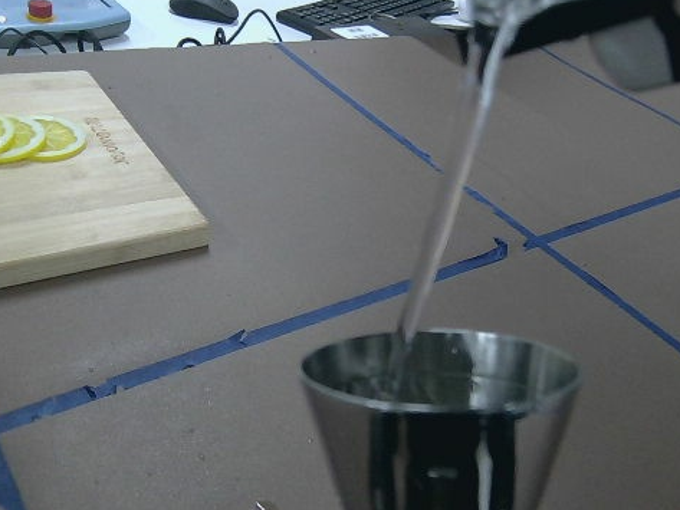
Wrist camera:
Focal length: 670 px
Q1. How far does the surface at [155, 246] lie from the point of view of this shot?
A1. Roughly 430 mm.

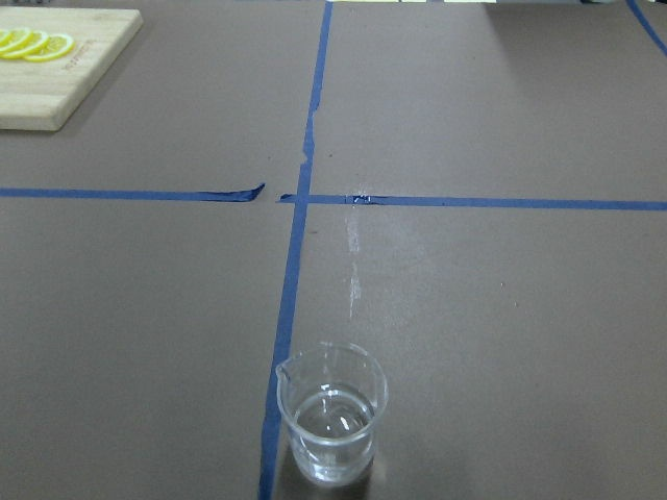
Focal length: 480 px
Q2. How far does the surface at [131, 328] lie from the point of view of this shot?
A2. Roughly 307 mm.

